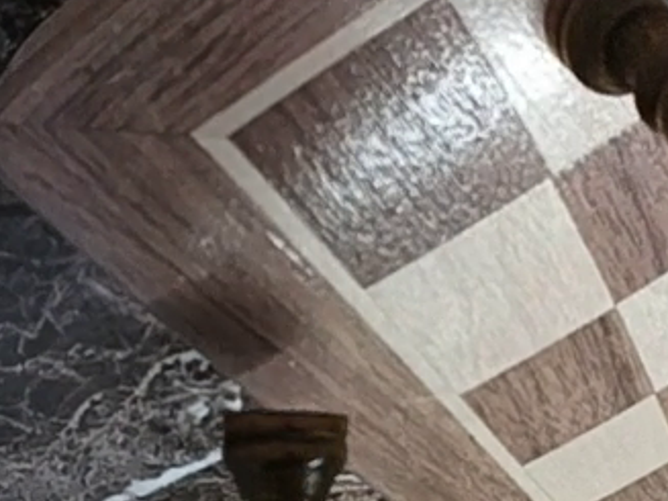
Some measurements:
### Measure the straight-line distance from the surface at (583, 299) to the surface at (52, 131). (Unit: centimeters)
approximately 8.1 centimeters

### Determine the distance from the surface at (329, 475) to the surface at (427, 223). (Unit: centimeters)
approximately 3.6 centimeters

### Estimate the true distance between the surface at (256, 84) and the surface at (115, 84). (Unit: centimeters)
approximately 1.6 centimeters

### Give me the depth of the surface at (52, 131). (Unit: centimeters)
approximately 7.7 centimeters

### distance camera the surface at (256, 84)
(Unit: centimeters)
approximately 7.7 centimeters

